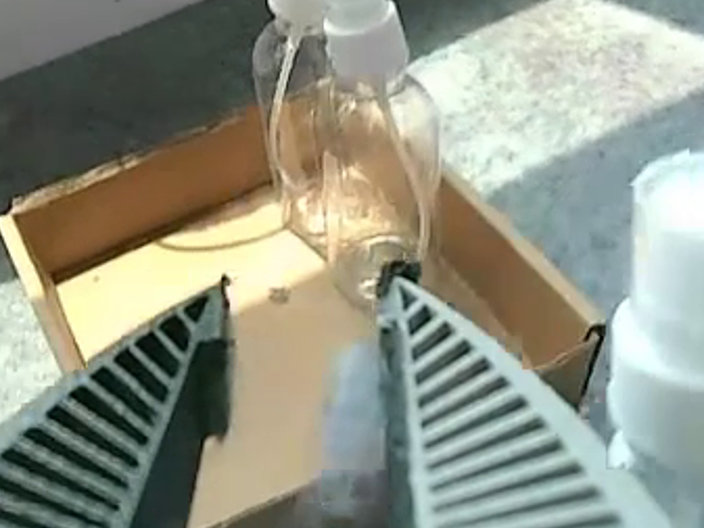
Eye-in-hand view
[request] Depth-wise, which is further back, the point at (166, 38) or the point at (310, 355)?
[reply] The point at (166, 38)
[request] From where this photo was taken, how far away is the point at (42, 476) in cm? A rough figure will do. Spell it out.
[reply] Ten centimetres
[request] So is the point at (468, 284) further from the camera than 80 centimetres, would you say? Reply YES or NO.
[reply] NO
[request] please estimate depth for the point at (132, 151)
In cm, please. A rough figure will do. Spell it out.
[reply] Forty-one centimetres
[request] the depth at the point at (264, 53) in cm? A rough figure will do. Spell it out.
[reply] Thirty-two centimetres
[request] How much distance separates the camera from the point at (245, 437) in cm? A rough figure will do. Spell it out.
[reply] Thirty-two centimetres
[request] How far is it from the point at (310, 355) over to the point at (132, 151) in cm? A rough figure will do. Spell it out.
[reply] Fourteen centimetres
